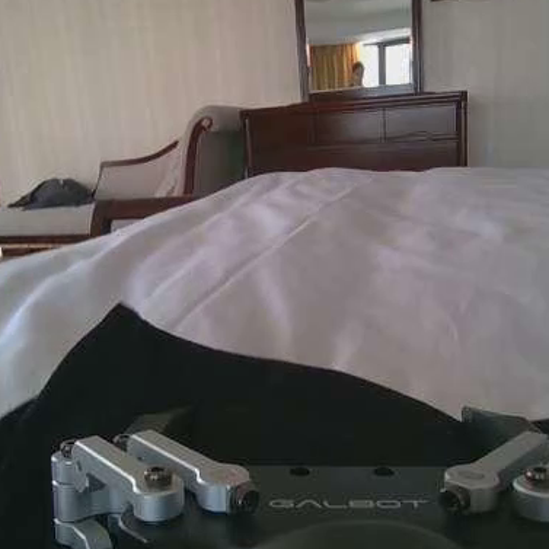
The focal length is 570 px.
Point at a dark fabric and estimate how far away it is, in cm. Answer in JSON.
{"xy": [56, 191], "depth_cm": 358.0}
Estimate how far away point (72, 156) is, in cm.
391.3
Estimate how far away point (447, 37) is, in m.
3.142
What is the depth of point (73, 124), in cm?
384.9
